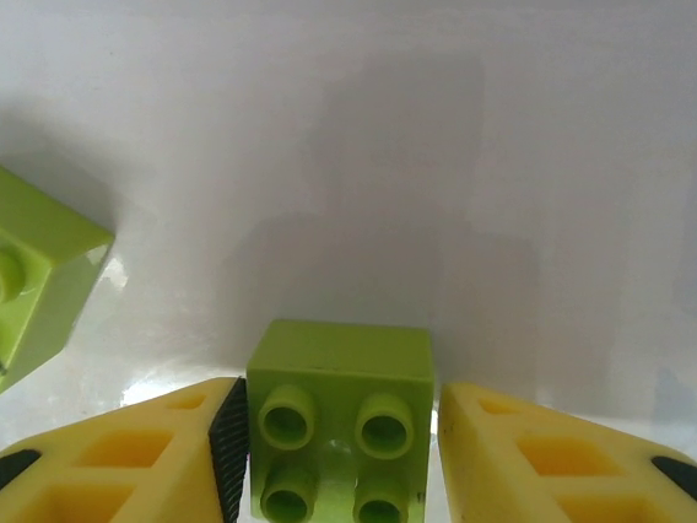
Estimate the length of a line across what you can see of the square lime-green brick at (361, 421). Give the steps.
True span ≈ 3.1 cm
Edges: (249, 421), (430, 421)
Apparent span = 430 − 249 = 181 px
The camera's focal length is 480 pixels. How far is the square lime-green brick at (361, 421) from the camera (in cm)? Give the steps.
Depth = focal length × true span ÷ apparent span = 480 × 3.1 ÷ 181 = 8.2 cm
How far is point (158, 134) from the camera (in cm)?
9.5
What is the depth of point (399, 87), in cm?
8.8
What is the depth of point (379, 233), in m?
0.094
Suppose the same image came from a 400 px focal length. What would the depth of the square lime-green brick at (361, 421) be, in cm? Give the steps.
Depth = focal length × true span ÷ apparent span = 400 × 3.1 ÷ 181 = 6.9 cm
